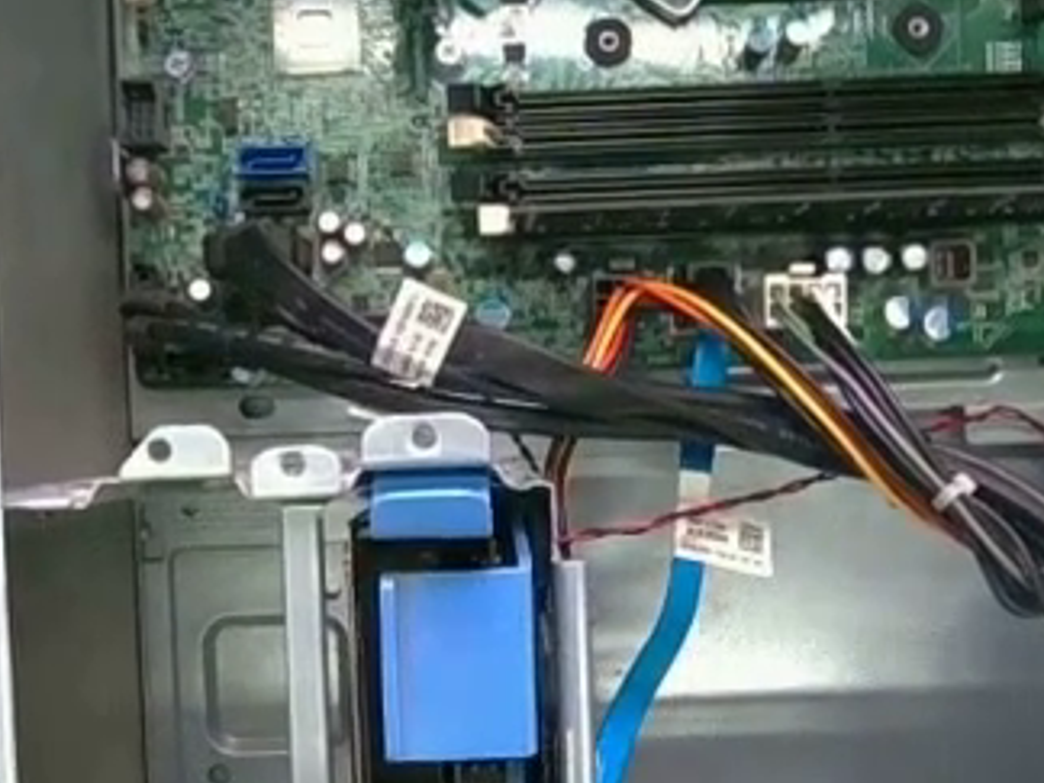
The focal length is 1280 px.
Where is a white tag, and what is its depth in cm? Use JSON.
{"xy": [417, 336], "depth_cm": 24.5}
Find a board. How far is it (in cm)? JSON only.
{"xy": [265, 30], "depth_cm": 31.3}
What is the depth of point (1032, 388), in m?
0.320
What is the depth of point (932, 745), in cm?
33.4
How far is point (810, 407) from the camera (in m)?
0.261
